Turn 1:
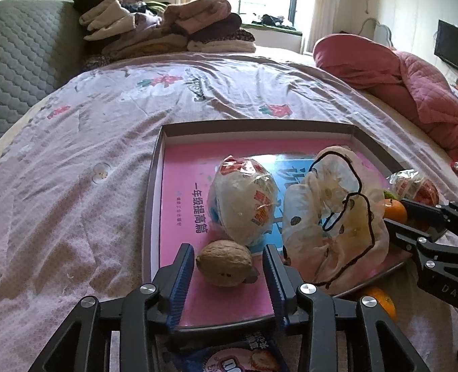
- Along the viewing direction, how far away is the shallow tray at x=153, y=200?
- 16.5 cm
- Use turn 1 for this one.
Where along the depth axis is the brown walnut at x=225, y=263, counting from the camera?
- 11.4 cm
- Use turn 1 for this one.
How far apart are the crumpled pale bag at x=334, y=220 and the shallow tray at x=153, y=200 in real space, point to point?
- 14.5 cm
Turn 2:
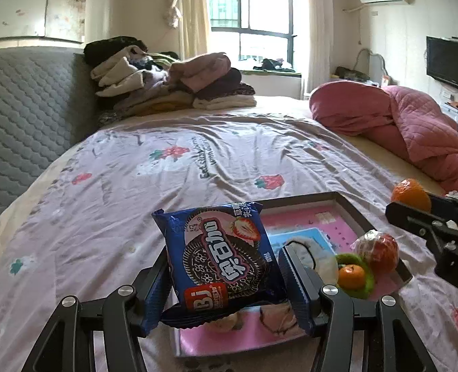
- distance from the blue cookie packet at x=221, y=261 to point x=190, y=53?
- 267.0 cm
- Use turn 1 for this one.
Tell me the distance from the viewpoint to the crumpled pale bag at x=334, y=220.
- 14.0 cm
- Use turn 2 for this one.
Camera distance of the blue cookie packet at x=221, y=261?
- 9.5 cm
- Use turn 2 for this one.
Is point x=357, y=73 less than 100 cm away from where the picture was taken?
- no
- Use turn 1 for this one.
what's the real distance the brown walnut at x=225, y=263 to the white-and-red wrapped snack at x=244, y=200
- 4.2 cm
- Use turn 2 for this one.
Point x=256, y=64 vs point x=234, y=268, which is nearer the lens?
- point x=234, y=268
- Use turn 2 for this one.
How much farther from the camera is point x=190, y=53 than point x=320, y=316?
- 207.2 cm
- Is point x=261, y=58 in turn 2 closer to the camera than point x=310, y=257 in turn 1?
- no
